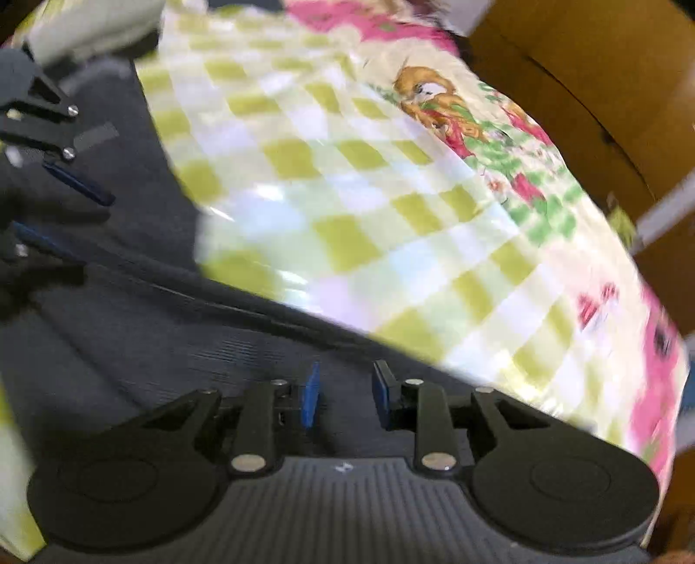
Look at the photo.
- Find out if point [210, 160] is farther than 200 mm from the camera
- Yes
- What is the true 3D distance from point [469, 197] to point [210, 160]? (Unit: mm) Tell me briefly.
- Approximately 349 mm.
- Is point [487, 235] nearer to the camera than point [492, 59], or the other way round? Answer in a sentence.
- Point [487, 235] is in front.
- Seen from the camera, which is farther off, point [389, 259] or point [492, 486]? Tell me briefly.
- Looks like point [389, 259].
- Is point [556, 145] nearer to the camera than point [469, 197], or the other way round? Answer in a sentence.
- Point [469, 197] is closest.
